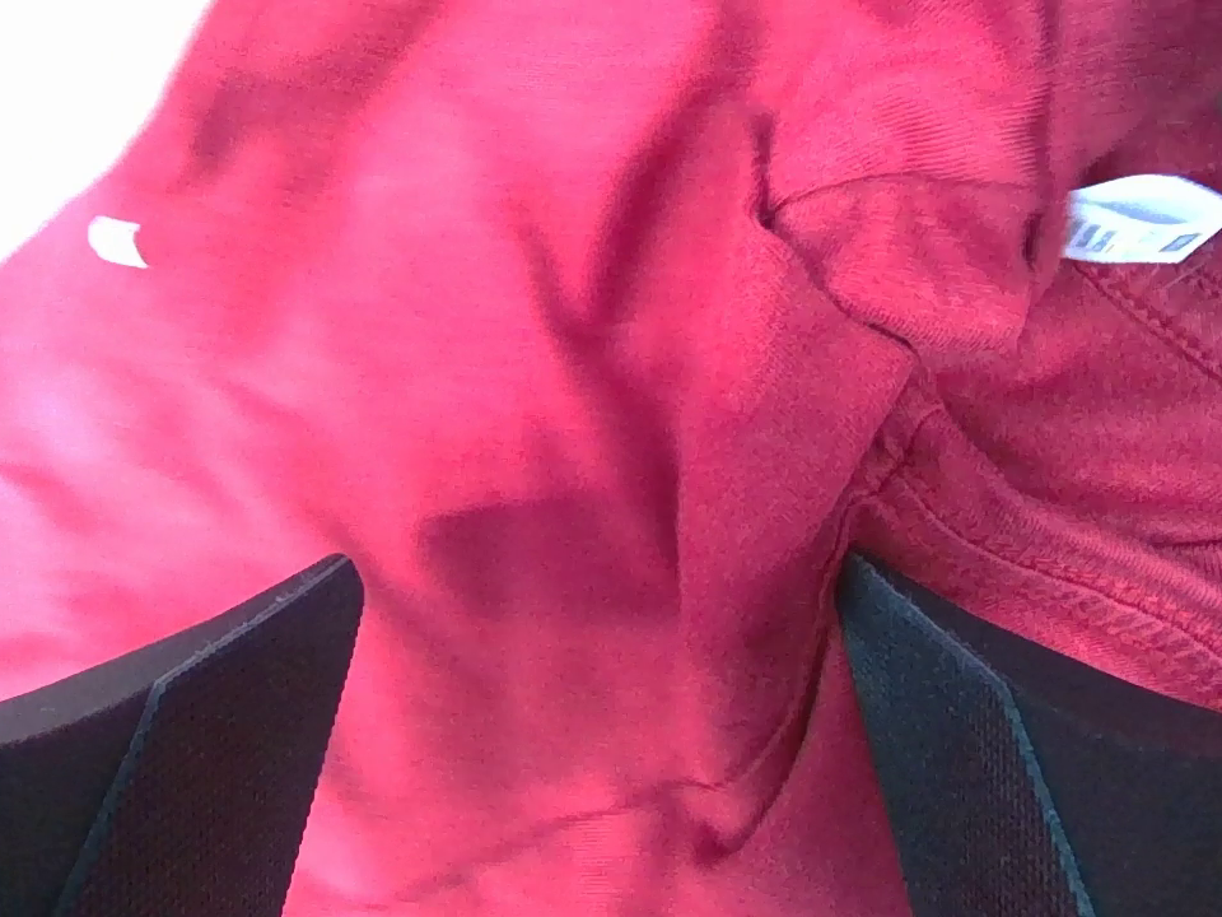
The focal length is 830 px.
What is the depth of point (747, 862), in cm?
15.8
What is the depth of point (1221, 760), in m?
0.05
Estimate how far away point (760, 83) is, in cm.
13.6
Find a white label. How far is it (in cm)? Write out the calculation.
Pixel: (1147, 217)
Edges: (1152, 174), (1153, 262)
Apparent span = sqrt((1153 - 1152)^2 + (262 - 174)^2) = 88 px
Real span: about 1.3 cm
Distance = focal length * real span / apparent span = 830 * 1.3 / 88 = 12.3 cm
